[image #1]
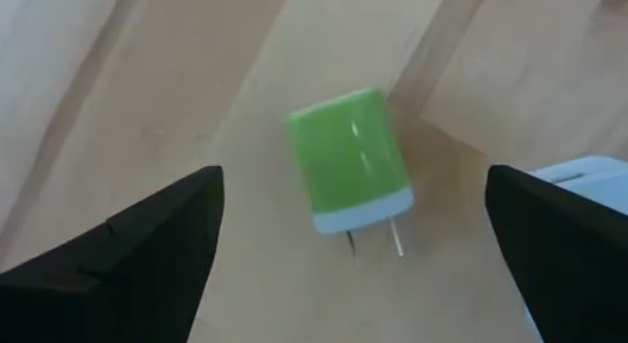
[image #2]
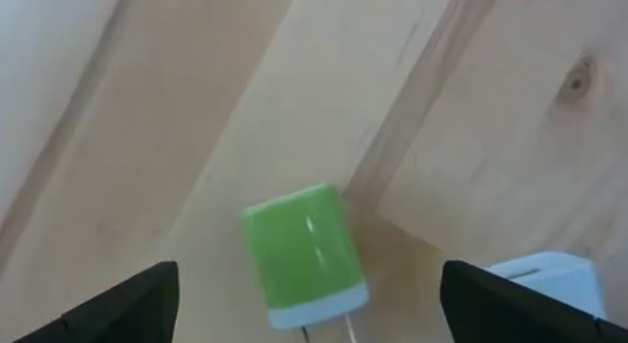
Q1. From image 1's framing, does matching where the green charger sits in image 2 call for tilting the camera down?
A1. no

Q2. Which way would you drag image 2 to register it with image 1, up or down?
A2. up

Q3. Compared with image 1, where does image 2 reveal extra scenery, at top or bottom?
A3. top

